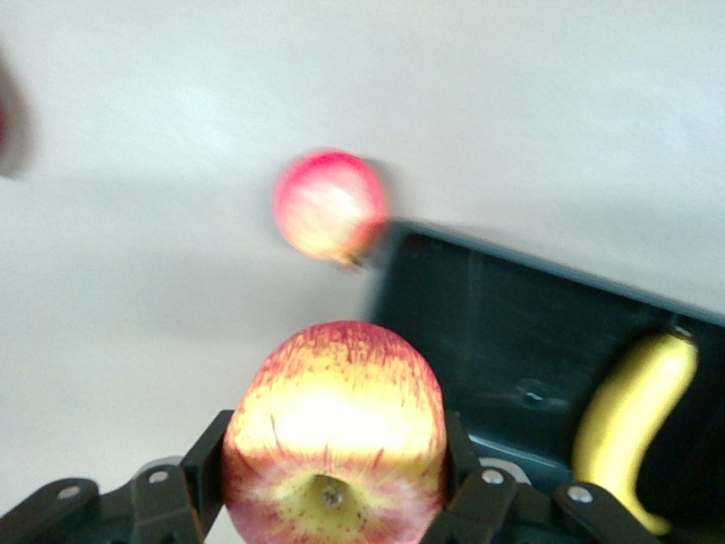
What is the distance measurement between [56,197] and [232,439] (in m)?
0.367

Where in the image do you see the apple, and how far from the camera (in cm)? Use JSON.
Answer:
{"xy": [335, 436], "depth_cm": 11.2}

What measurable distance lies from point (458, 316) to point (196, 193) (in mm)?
242

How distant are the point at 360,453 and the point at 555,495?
1.88 inches

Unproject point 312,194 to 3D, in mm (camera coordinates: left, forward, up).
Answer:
(35, 285, 54)

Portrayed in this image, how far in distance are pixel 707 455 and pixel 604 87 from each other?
1.029ft

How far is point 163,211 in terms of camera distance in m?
0.374

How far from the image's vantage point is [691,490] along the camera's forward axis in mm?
375

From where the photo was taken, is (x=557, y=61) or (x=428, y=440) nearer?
(x=428, y=440)

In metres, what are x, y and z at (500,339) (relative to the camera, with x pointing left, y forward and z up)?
(-0.113, 0.369, -0.053)

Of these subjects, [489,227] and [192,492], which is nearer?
[192,492]

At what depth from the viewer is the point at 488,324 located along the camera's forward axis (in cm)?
36.6

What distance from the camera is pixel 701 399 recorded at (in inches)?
14.32

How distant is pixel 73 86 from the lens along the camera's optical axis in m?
0.355

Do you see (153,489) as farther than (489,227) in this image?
No

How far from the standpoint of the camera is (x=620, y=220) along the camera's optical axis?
13.20 inches

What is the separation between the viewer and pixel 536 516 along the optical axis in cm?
10.4

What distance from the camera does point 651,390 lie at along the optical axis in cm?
32.8
